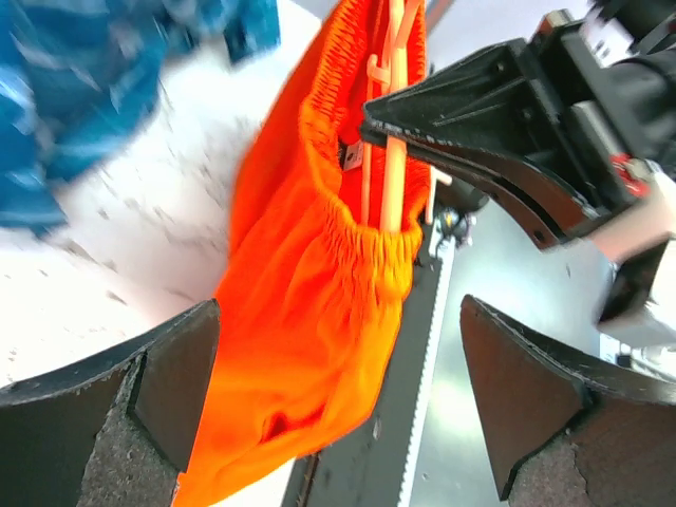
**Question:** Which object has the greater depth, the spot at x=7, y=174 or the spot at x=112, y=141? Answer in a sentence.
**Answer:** The farther one is the spot at x=112, y=141.

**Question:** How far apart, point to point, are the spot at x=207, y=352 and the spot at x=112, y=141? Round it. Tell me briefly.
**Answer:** ~40 cm

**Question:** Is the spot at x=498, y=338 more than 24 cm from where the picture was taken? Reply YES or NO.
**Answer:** NO.

